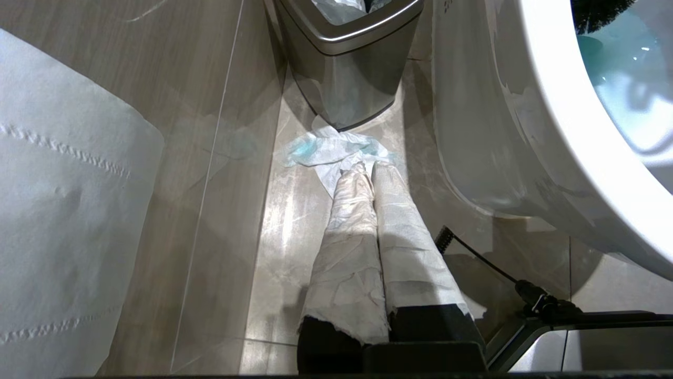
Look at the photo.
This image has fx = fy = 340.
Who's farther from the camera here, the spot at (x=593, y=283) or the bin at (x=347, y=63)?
the spot at (x=593, y=283)
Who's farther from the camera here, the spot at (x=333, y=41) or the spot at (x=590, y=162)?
the spot at (x=333, y=41)
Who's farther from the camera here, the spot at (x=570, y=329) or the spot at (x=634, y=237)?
the spot at (x=570, y=329)
